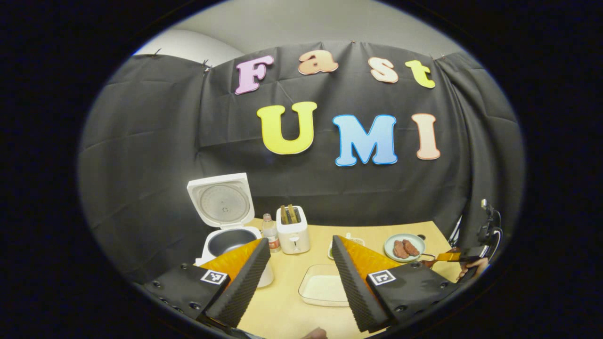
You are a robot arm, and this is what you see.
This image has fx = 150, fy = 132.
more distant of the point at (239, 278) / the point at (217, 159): The point at (217, 159)
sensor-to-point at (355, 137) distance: 74.8 centimeters
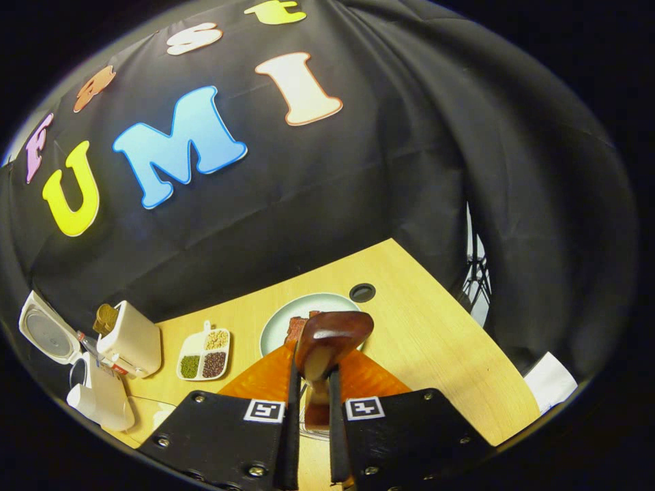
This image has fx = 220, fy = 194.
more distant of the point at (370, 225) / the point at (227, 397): The point at (370, 225)
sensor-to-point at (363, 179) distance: 57.5 centimeters
